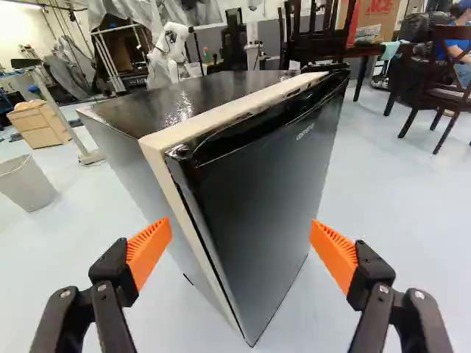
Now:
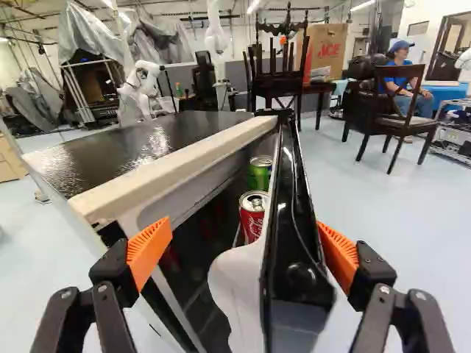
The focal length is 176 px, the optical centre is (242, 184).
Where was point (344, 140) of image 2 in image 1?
[386, 114]
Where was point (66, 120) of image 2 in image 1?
[99, 90]
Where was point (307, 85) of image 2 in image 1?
[352, 47]
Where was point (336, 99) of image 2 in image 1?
[382, 66]
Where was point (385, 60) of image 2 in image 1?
[446, 19]
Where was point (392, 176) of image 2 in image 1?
[438, 157]
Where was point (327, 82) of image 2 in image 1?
[375, 44]
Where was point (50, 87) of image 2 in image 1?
[82, 56]
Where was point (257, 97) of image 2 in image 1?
[291, 62]
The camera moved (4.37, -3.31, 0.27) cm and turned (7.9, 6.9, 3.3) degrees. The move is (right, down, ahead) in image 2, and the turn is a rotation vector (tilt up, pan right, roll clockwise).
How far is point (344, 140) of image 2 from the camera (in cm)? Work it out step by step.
Match in image 1: (386, 114)
Lens distortion: small
Corrected for the turn = (386, 114) rotated by (-7.9, -6.9, -3.3) degrees = (346, 139)
Parallax in x = 346 - 344 = 2 px, too small to triangulate
Depth ≈ 244.8 cm
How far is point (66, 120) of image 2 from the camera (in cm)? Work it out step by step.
Match in image 1: (99, 90)
Lens distortion: too large to triangulate
Depth ≈ 489.8 cm
